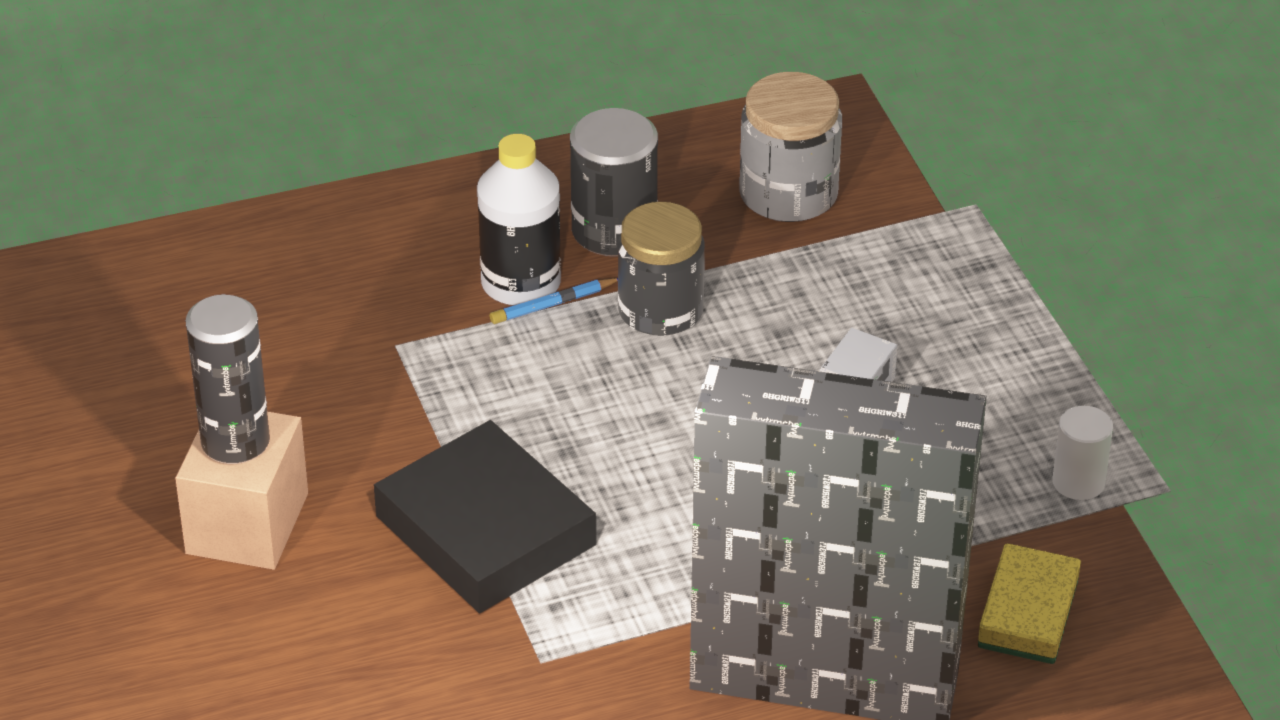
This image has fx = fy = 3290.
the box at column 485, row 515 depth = 2.5 metres
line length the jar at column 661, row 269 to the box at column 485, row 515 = 0.3 metres
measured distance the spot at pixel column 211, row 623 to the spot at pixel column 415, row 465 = 0.2 metres
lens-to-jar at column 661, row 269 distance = 2.7 metres
